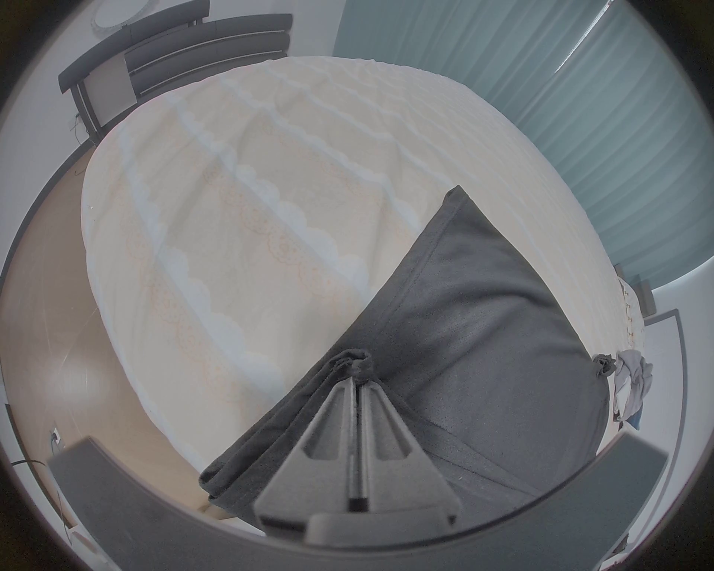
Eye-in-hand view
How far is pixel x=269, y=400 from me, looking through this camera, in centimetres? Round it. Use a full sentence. As far as I can tell, pixel x=269, y=400 is 9 cm from the camera.
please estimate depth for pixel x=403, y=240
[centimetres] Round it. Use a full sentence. Seen from the camera, pixel x=403, y=240 lies at a depth of 14 cm.
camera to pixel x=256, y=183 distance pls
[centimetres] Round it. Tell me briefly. Looking through the camera, pixel x=256, y=183 is about 12 cm away.
